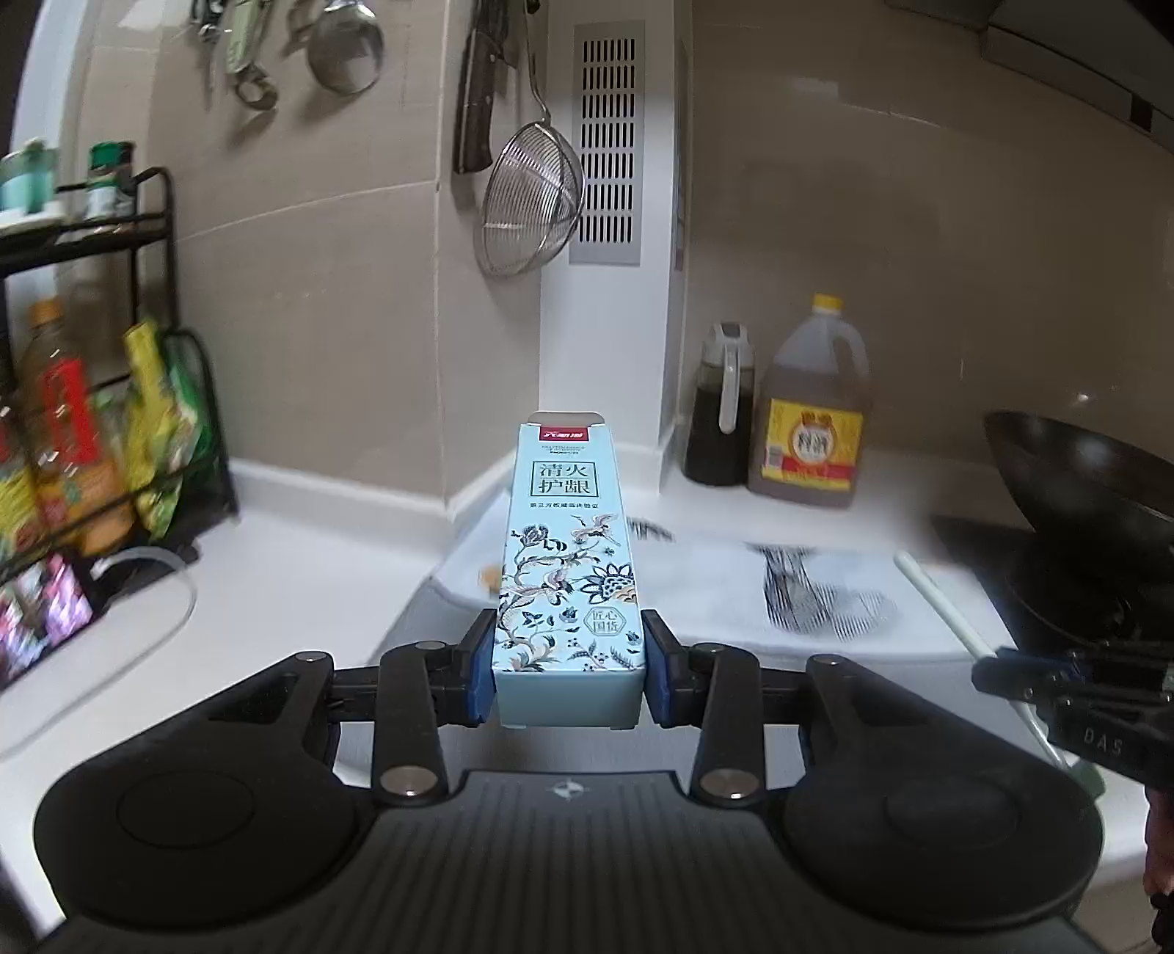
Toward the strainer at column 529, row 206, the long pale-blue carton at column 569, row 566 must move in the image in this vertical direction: up.
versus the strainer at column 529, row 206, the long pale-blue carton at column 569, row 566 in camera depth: closer
